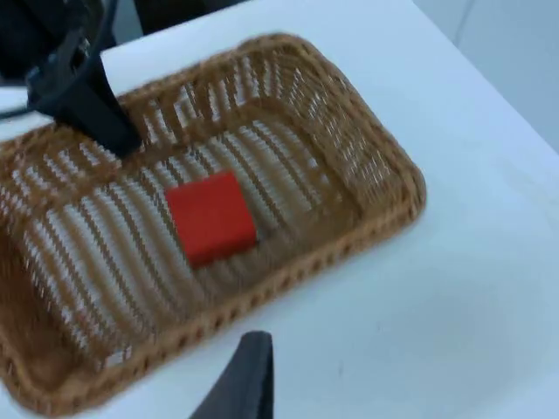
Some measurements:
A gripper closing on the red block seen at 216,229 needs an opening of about 7.5 centimeters.
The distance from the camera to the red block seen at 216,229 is 53.8 centimeters.
